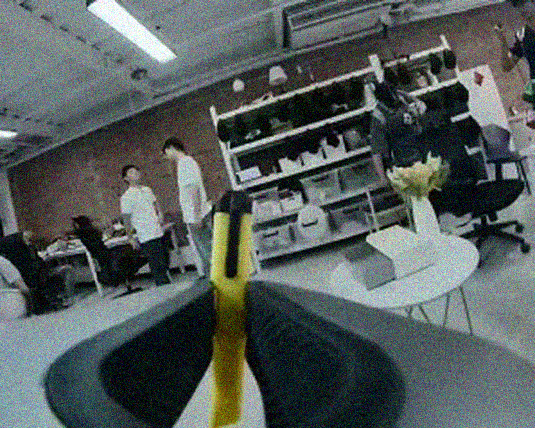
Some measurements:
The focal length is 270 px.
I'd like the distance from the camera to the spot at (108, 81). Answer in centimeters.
292
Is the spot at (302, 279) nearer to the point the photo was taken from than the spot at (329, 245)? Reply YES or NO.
YES
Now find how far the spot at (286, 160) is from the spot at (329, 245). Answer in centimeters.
115
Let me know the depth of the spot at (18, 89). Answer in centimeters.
217
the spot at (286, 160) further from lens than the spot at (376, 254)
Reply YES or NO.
YES
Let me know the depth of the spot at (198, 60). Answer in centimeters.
321
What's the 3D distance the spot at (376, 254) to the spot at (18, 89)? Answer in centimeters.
386
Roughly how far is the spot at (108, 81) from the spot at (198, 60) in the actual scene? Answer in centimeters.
130
